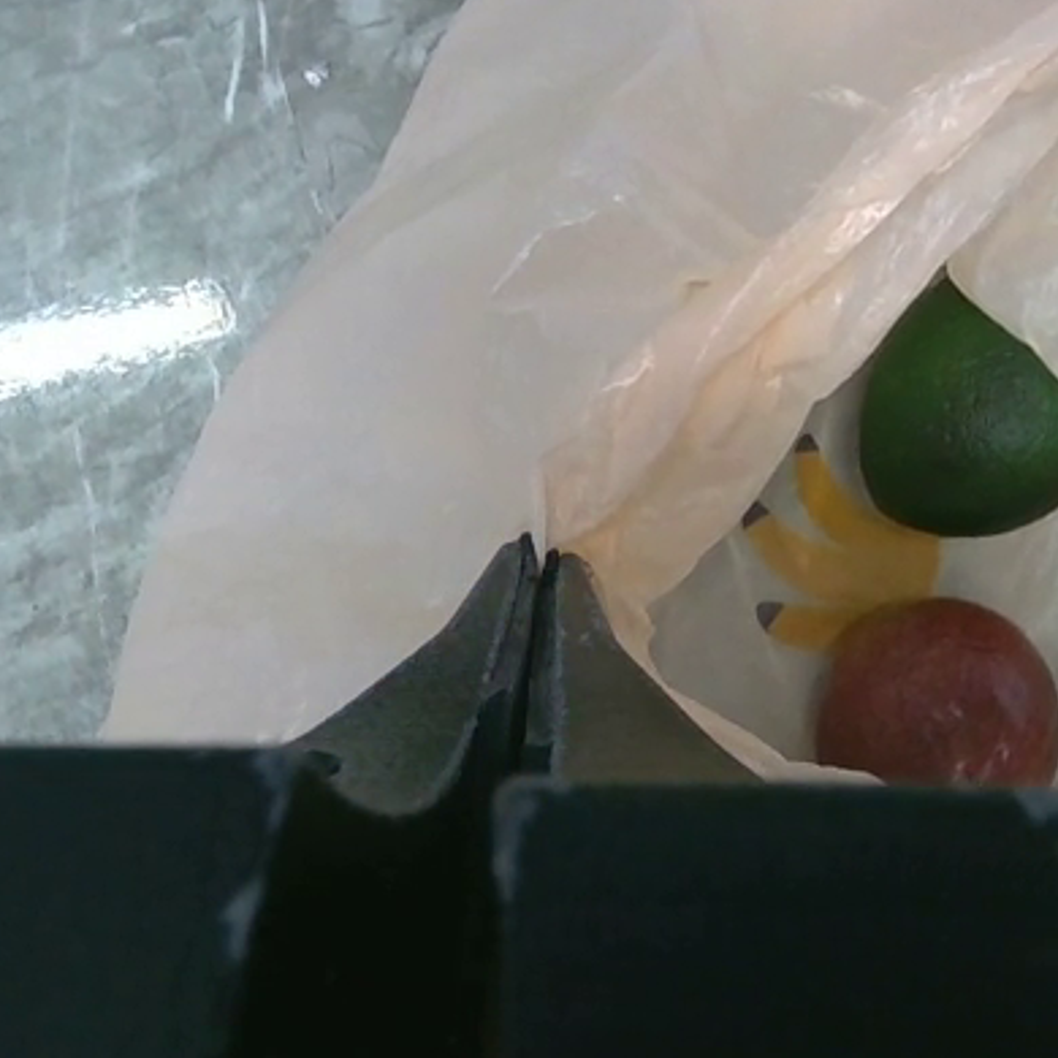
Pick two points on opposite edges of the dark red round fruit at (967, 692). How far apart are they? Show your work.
True size ≈ 5.3 cm
Edges: (829, 689), (1057, 695)
Apparent size = √((1057 − 829)² + (695 − 689)²) = 228 px
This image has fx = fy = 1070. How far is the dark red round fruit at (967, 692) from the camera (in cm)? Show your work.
Distance = focal length × true size / apparent size = 1070 × 5.3 / 228 = 24.9 cm
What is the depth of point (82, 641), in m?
0.24
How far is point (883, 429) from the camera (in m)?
0.25
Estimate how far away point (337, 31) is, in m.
0.26
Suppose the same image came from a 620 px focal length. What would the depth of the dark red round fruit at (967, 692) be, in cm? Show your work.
Distance = focal length × true size / apparent size = 620 × 5.3 / 228 = 14.4 cm
